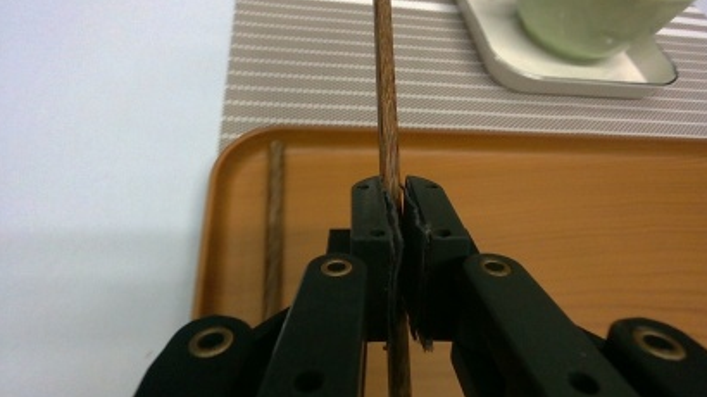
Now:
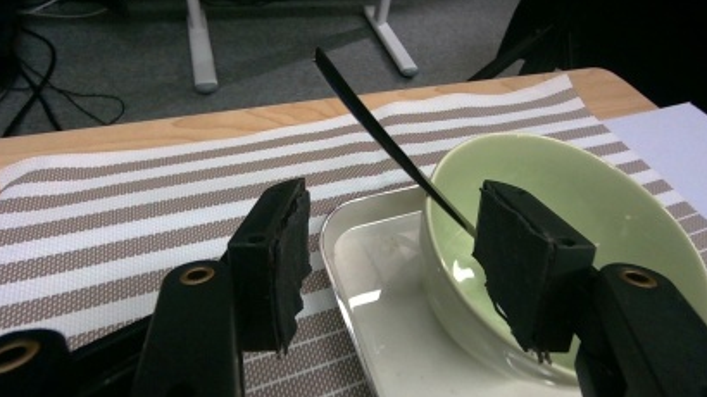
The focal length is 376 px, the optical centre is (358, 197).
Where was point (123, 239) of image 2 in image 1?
out of view
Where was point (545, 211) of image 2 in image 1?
on the gripper
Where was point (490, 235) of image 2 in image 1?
on the gripper
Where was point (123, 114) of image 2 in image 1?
hidden
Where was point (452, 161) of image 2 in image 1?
out of view
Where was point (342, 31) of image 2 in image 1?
out of view
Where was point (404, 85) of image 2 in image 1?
hidden
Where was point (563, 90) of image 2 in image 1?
out of view
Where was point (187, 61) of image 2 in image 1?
out of view
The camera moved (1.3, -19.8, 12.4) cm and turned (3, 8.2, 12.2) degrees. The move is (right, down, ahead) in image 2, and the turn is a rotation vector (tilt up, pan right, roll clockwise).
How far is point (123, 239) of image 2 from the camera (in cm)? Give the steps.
Match in image 1: out of view, so can't triangulate
Depth by eye ~ 19.7 cm
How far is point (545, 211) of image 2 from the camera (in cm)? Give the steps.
Match in image 1: it moves with the camera, so can't triangulate
Depth by eye ~ 8.7 cm
